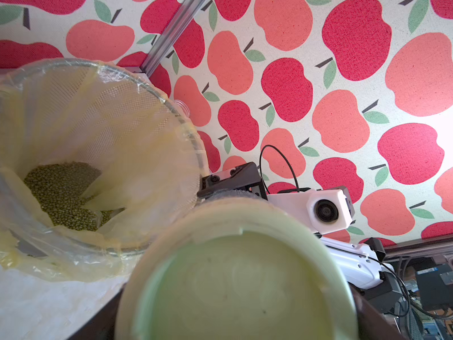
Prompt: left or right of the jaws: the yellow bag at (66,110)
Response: left

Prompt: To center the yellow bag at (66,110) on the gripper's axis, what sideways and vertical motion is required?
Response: left by 23.1 centimeters / up by 3.6 centimeters

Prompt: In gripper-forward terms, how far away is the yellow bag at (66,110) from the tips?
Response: 19.9 centimeters

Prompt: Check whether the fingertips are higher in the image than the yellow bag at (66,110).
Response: no

